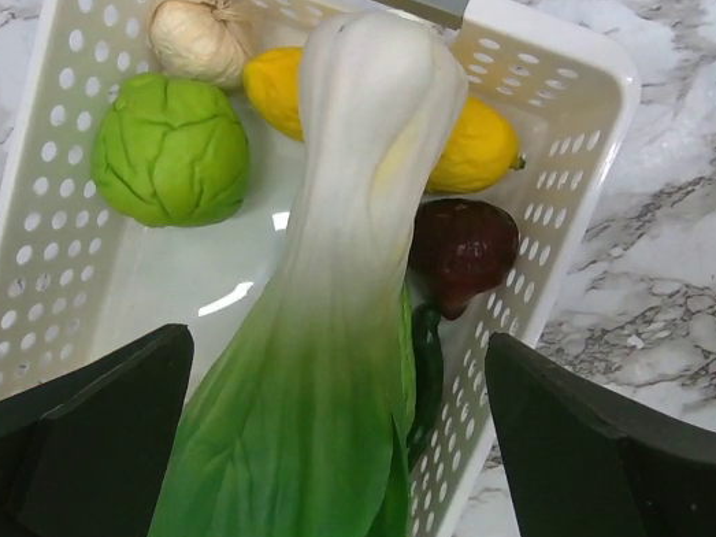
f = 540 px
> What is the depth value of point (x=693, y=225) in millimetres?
about 260mm
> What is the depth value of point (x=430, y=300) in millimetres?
about 271mm
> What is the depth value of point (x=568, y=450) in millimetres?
about 90mm
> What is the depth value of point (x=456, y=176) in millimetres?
about 224mm
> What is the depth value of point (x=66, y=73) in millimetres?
about 208mm
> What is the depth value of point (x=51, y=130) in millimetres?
about 211mm
